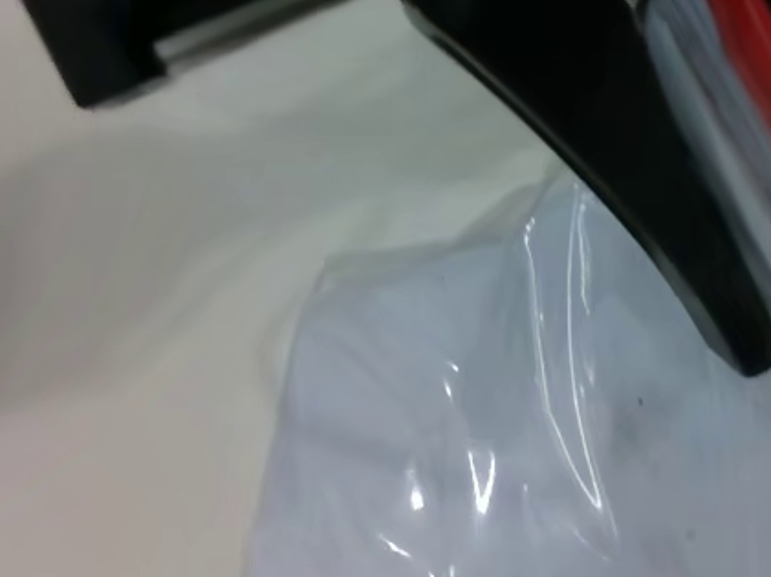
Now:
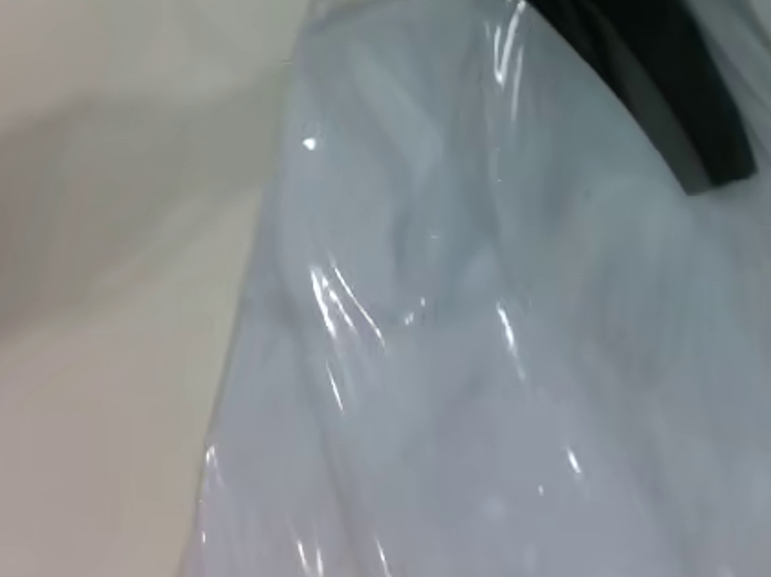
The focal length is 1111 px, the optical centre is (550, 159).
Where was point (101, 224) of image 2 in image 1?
[148, 271]
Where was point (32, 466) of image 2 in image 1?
[91, 535]
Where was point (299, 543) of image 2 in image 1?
out of view
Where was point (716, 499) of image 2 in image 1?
out of view
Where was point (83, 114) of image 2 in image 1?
[121, 153]
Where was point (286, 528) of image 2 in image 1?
out of view
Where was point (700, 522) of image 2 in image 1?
out of view
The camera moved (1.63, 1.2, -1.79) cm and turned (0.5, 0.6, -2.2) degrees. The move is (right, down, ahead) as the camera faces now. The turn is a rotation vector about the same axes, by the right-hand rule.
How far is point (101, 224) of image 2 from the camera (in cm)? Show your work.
In image 1: (148, 271)
Lens distortion: small
Without the rotation = (148, 271) rotated by (-0.5, -0.6, 2.2) degrees = (130, 265)
Disparity in y = 265 - 224 = 41 px
Pixels from centre = 265 - 159 = 106 px
Depth = (focal length * move down - pixels from centre * move ahead) / disparity = (1111 * 1.2 - 106 * (-1.79)) / 41 = (1333.2 - (-189.74)) / 41 = 1522.94 / 41 = 37.1 cm
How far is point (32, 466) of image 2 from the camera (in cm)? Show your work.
In image 1: (91, 535)
Lens distortion: small
Without the rotation = (91, 535) rotated by (-0.5, -0.6, 2.2) degrees = (62, 529)
Disparity in y = 529 - 466 = 63 px
Pixels from centre = 529 - 159 = 370 px
Depth = (focal length * move down - pixels from centre * move ahead) / disparity = (1111 * 1.2 - 370 * (-1.79)) / 63 = (1333.2 - (-662.3)) / 63 = 1995.5 / 63 = 31.7 cm
